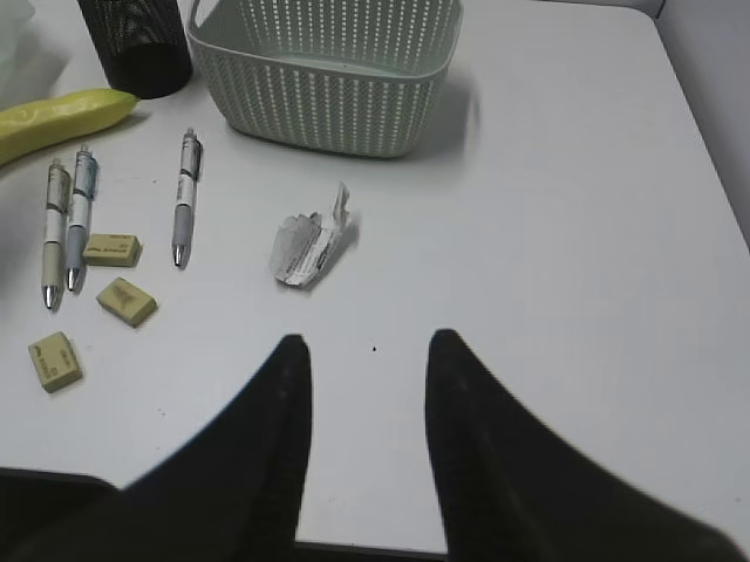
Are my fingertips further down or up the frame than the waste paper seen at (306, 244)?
down
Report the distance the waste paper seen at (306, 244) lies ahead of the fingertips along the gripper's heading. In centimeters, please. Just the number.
27.4
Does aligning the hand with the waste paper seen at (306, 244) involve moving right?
no
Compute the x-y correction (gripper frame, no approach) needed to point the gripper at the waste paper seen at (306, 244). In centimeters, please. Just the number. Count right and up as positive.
[-4.1, -8.4]
